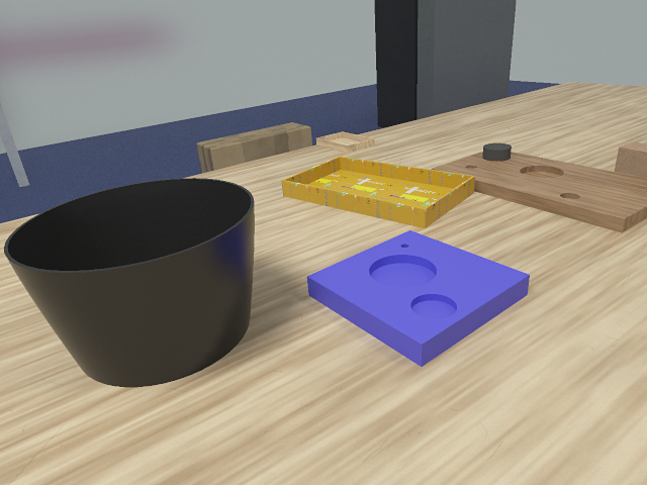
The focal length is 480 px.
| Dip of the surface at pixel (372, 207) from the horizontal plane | 90 deg |
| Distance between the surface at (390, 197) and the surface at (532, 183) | 133 mm |
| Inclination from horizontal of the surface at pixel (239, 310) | 79 deg |
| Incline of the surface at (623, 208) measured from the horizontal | 0 deg |
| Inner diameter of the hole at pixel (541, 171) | 41 mm |
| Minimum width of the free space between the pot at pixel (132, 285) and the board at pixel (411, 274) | 38 mm |
